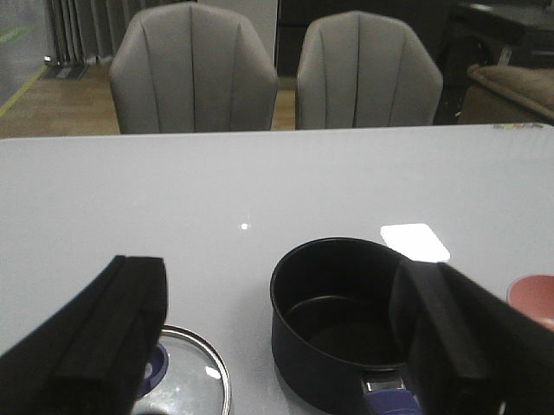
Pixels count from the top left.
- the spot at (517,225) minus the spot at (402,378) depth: 341 mm.
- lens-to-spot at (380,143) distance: 916 mm.
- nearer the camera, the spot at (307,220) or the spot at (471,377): The spot at (471,377).
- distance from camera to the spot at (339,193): 734 mm.
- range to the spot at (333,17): 1321 mm.
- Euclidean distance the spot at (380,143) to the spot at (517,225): 322 mm.
